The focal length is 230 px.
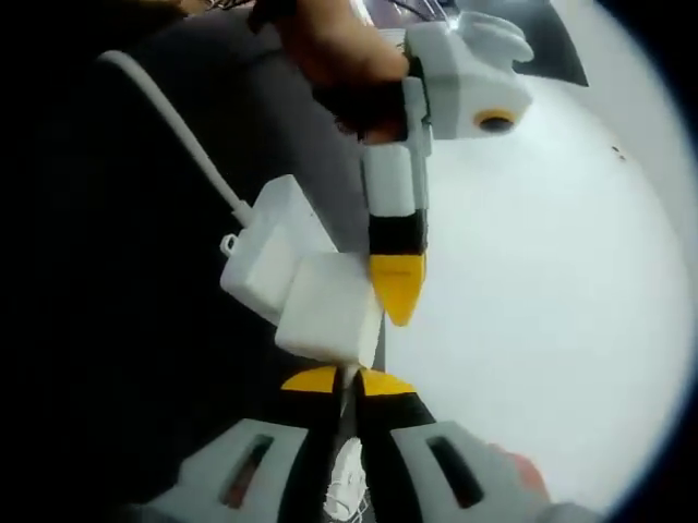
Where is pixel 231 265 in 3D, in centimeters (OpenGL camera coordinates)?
(-6.9, 0.0, -12.3)

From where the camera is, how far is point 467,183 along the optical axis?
0.750 meters

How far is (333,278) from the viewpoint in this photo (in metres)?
0.131

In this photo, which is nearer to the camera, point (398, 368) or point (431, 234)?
point (398, 368)

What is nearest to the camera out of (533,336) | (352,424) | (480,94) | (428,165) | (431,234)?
(480,94)

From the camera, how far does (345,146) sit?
43.1 cm

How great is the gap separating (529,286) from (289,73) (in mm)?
755

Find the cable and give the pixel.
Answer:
[347,496]

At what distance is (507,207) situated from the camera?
0.655 m

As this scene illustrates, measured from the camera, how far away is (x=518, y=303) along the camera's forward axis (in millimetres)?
527

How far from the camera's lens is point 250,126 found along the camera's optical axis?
15.1cm

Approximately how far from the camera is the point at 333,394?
0.085 meters

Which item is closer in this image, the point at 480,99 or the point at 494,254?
the point at 480,99

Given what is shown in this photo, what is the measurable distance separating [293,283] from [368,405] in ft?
0.272

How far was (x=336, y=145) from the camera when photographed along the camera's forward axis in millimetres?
376

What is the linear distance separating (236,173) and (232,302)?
8.7 centimetres

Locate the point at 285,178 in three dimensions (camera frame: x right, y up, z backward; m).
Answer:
(-0.050, 0.067, -0.165)

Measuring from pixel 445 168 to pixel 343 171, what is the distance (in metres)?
0.619
